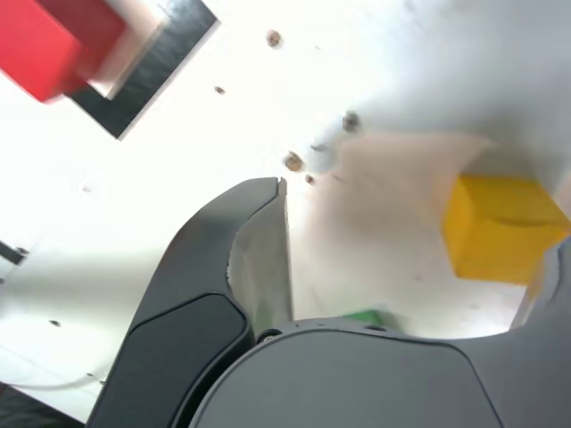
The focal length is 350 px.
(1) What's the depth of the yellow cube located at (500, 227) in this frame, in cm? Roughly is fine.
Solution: 16
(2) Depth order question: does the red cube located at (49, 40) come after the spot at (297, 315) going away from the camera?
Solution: no
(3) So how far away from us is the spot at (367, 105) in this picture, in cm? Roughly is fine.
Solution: 17
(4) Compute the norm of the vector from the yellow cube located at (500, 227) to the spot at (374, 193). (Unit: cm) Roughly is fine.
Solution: 7
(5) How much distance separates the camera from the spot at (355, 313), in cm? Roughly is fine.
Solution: 27
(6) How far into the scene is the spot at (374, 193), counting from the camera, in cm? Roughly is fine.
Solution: 20
